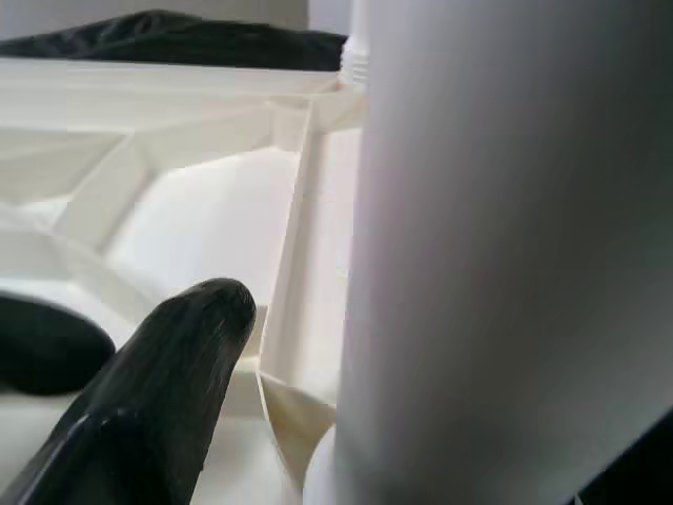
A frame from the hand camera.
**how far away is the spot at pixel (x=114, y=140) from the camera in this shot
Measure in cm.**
About 26.7 centimeters

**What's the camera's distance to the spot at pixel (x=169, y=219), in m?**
About 0.218 meters

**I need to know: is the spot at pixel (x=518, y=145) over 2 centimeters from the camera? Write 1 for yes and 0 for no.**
1

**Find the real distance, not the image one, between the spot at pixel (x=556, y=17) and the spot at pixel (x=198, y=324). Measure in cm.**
About 6.6 centimeters

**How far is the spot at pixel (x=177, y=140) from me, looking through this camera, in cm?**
About 26.6 centimeters

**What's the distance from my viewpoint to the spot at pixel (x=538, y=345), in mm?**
About 56 millimeters

